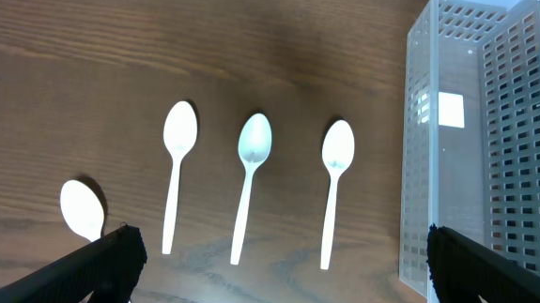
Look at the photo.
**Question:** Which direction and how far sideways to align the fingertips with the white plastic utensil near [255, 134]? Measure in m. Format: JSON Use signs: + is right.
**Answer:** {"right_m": -0.030}

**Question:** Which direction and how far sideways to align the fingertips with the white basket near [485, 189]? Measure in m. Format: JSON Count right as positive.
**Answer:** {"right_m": 0.246}

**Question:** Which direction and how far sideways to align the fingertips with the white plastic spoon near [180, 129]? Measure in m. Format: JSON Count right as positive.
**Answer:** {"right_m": -0.115}

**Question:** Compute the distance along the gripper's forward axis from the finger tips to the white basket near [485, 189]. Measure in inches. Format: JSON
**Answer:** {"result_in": 9.0}

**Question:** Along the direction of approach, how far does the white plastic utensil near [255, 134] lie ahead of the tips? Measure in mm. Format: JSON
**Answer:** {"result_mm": 244}

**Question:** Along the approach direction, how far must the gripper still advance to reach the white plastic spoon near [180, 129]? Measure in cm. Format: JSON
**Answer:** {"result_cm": 24.4}

